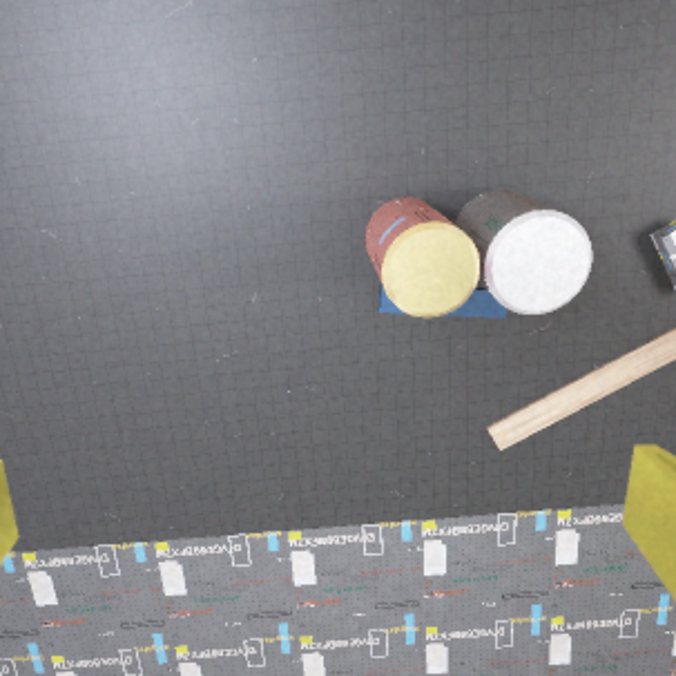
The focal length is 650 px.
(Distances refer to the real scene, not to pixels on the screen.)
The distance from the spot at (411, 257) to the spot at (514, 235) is 3 inches.
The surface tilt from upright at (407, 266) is 90 deg.
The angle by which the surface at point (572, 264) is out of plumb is 90 deg.
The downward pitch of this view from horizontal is 70 deg.
